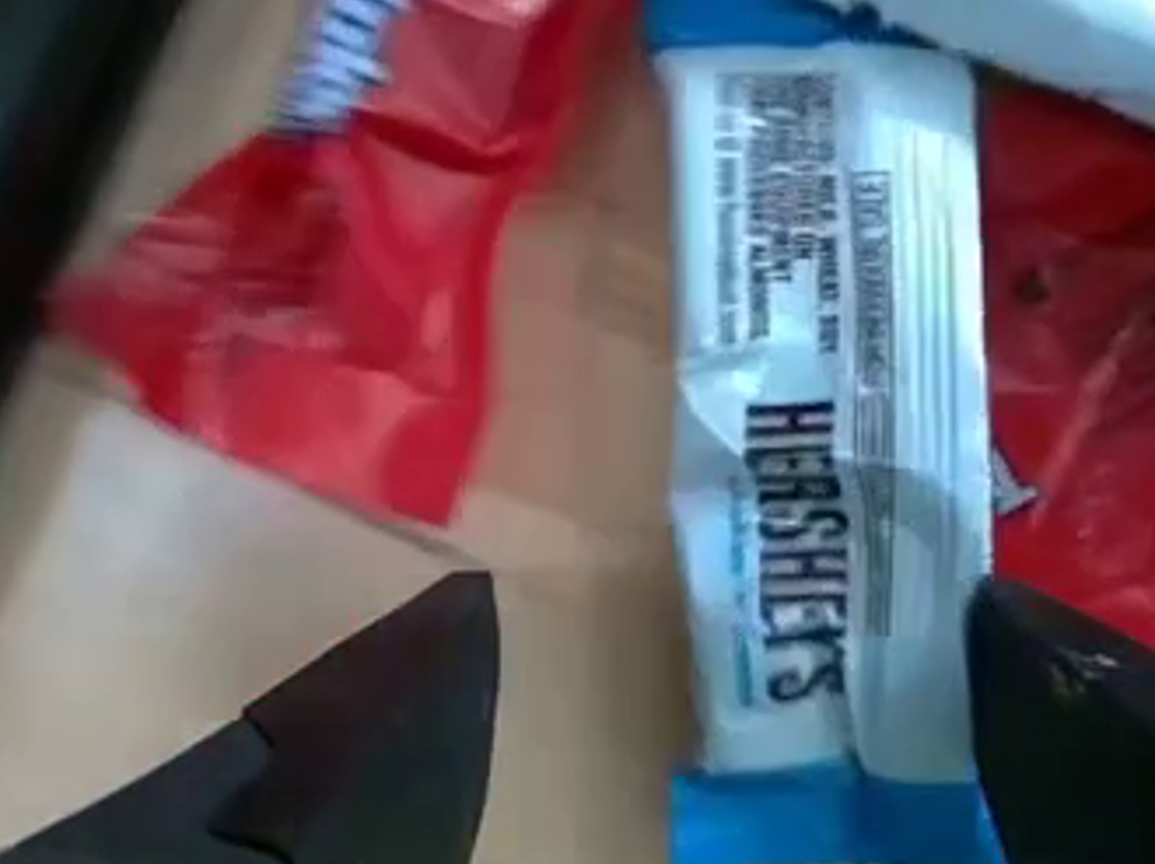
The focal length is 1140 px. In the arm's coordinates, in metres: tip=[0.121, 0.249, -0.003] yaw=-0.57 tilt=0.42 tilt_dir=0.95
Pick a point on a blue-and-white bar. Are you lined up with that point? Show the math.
Blue-and-white bar: at (824, 463)
Spot straight below the gripper: (741, 633)
Error right in the image ~ 0.006 m
Error up in the image ~ 0.016 m
Image right, in the arm's axes = (cos(yaw), sin(yaw)) = (cos(-0.57), sin(-0.57)) = (0.842, -0.540)
Image up, in the arm's axes = (-sin(yaw), cos(yaw)) = (0.540, 0.842)
Move = error right * image right + error up * image up = 0.006 * (0.842, -0.540) + 0.016 * (0.540, 0.842) = (0.014, 0.010) m
Goal = tip + move = (0.121, 0.249) + (0.014, 0.010) = (0.135, 0.259) m
Distance to move = sqrt(0.014**2 + 0.010**2) = 0.017 m
Lined up (within 0.02 m)? 0.017 < 0.02, so yes
